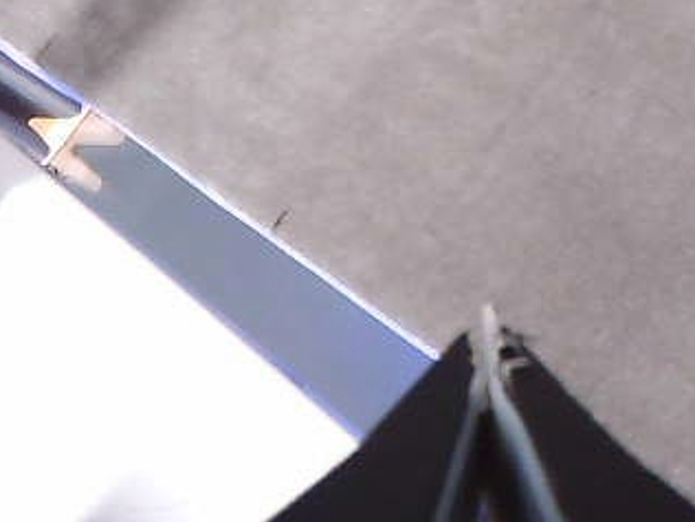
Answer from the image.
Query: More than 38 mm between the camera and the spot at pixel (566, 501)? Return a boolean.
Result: true
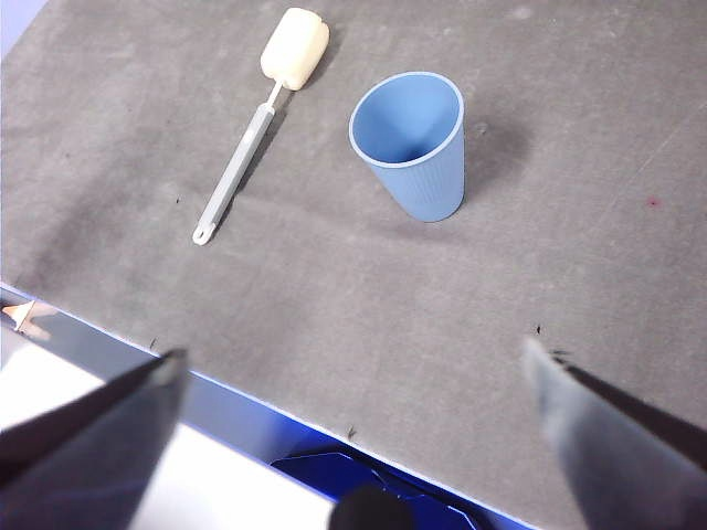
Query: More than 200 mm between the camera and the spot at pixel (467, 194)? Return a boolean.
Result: true
